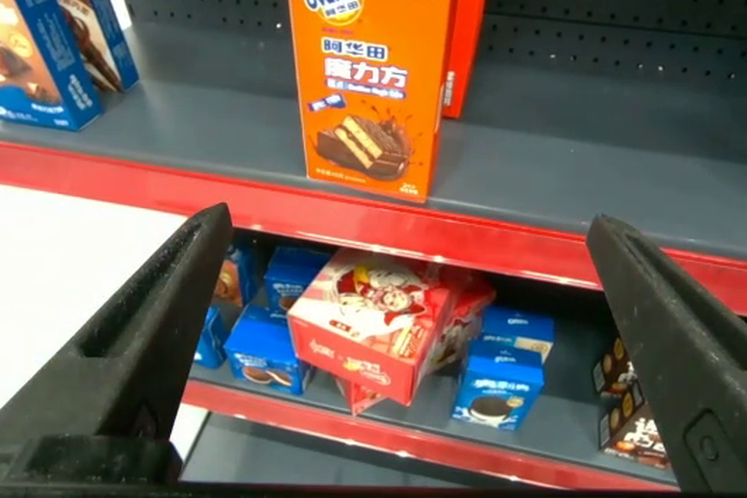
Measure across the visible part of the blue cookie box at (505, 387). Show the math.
Physical size ≈ 10.1 cm
Edges: (461, 377), (538, 396)
Apparent size = √((538 − 461)² + (396 − 377)²) = 79 px
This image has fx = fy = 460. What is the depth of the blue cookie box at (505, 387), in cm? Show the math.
Depth = focal length × physical size ÷ apparent size = 460 × 10.1 ÷ 79 = 58.8 cm
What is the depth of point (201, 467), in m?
1.053
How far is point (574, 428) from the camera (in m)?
0.666
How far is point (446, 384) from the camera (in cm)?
70.2
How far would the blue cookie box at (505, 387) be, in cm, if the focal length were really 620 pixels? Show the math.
Depth = focal length × physical size ÷ apparent size = 620 × 10.1 ÷ 79 = 79.3 cm
